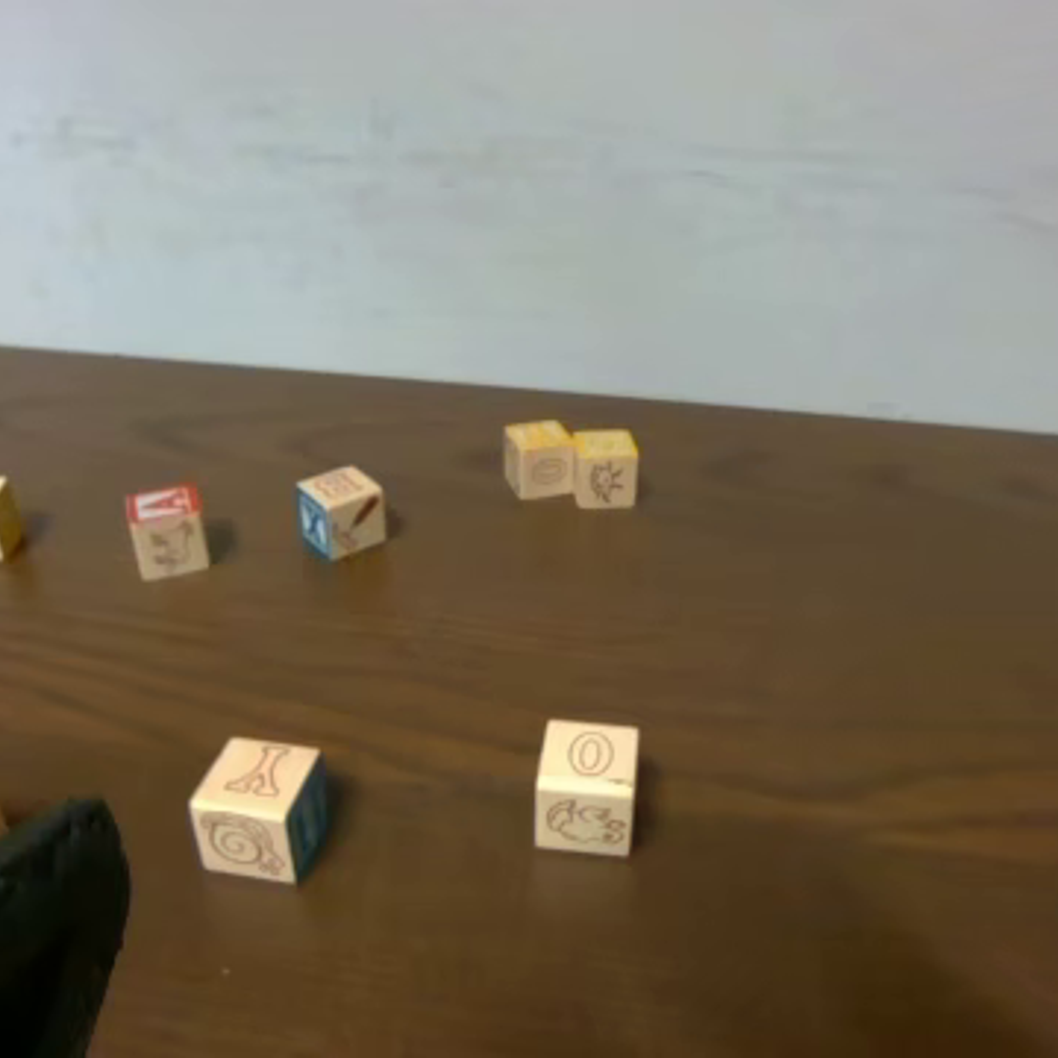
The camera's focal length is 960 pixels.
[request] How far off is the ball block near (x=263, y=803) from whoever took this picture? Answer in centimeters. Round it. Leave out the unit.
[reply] 28
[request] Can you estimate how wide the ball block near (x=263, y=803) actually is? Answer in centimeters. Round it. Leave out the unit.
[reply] 4
